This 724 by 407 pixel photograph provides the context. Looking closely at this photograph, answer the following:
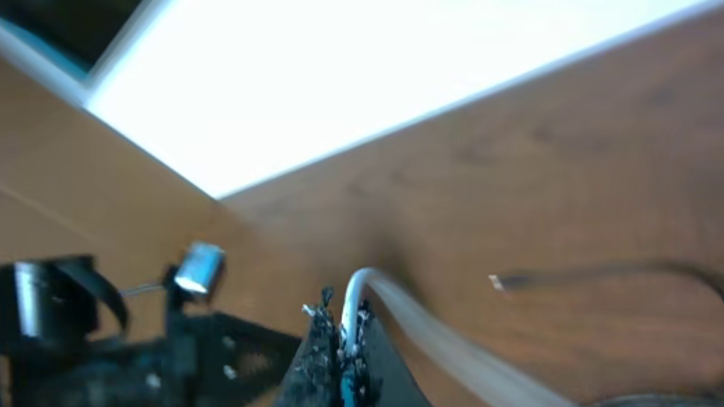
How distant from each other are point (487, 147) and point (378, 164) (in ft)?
0.602

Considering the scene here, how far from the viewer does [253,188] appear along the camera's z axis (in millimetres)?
949

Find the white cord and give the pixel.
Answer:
(430, 338)

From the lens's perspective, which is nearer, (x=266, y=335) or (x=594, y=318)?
(x=266, y=335)

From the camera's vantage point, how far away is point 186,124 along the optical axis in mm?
845

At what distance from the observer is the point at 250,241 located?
0.815 m

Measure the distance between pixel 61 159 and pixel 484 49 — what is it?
2.619 ft

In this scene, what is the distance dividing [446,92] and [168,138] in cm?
59.0

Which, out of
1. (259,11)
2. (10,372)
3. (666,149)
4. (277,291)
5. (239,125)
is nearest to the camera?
(10,372)

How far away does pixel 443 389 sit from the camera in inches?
15.85

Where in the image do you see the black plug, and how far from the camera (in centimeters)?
(519, 279), 41.6 centimeters

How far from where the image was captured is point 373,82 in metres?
0.635

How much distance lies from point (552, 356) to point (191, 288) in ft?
0.934

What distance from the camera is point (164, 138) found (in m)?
0.905

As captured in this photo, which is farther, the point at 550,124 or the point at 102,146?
the point at 102,146

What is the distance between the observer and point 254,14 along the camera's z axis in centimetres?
59.5

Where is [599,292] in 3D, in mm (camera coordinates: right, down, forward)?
(184, 69, 363)

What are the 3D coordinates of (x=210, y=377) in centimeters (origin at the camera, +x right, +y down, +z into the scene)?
(-10.3, 11.8, 30.4)

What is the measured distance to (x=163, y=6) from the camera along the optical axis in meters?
0.627
